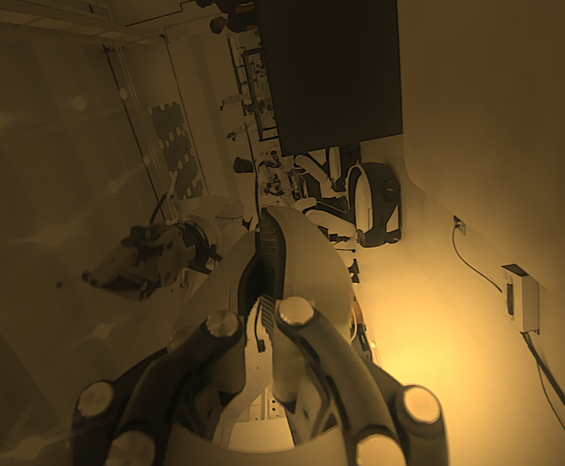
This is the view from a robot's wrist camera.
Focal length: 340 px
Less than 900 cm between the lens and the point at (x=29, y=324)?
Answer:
yes
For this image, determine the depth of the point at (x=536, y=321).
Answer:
139 cm.
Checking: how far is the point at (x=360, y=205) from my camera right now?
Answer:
It's about 298 cm away.
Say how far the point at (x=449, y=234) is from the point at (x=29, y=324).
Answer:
The distance is about 486 cm.
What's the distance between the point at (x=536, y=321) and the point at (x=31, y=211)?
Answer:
Around 555 cm, point to point.
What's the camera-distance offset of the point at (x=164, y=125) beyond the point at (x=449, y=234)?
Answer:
498 cm.
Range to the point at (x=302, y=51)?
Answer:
About 158 cm from the camera.
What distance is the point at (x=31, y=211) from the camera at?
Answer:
Approximately 447 cm.
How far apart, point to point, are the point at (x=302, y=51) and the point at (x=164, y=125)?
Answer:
I get 622 cm.
